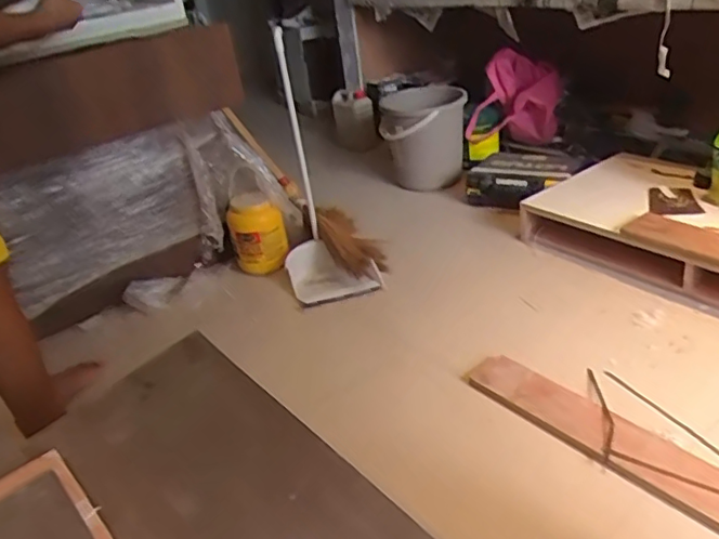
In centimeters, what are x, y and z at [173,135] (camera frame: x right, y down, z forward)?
(-48.1, -34.6, 165.9)

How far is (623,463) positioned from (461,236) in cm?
127.0

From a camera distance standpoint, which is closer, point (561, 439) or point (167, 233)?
point (561, 439)

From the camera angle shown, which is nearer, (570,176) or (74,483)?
(74,483)

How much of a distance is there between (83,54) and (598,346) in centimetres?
118.4

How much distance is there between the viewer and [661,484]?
3.385 feet

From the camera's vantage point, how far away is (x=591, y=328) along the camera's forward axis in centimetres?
145.4

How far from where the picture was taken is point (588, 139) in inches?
83.62

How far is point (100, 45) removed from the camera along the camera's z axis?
123.9 cm

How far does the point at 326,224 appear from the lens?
1.823m

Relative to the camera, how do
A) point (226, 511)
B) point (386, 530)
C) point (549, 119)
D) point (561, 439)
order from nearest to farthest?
1. point (386, 530)
2. point (226, 511)
3. point (561, 439)
4. point (549, 119)

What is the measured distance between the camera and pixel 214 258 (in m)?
1.886

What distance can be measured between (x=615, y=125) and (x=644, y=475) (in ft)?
4.821

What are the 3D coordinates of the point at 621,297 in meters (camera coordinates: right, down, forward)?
(0.618, 0.065, 1.514)

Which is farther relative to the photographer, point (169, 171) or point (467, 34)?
point (467, 34)

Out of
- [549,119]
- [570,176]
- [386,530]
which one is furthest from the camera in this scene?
[549,119]

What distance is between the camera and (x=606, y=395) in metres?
1.249

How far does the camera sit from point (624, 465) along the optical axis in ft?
3.575

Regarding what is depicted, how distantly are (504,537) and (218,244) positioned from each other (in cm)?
115.3

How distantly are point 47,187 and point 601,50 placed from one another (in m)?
1.731

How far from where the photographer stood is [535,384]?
130.8 cm

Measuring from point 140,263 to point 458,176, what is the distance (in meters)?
1.096

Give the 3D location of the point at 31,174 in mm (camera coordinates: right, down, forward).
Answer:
(-772, -223, 1510)
